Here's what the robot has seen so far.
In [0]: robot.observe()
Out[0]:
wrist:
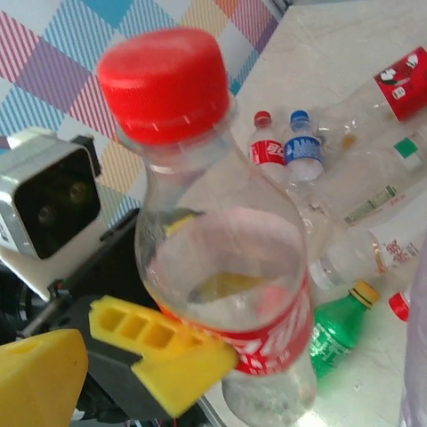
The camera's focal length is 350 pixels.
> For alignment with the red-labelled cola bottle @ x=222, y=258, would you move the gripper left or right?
Left
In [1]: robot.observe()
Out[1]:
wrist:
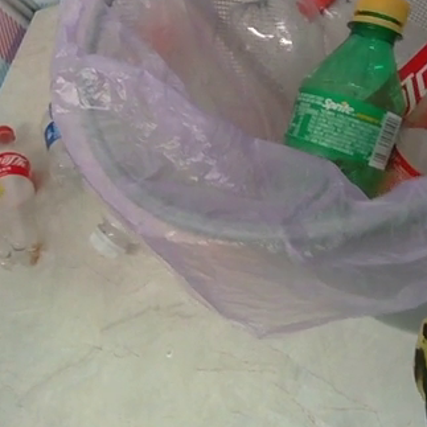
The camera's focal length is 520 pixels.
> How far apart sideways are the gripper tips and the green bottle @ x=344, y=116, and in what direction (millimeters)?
Right 88 mm
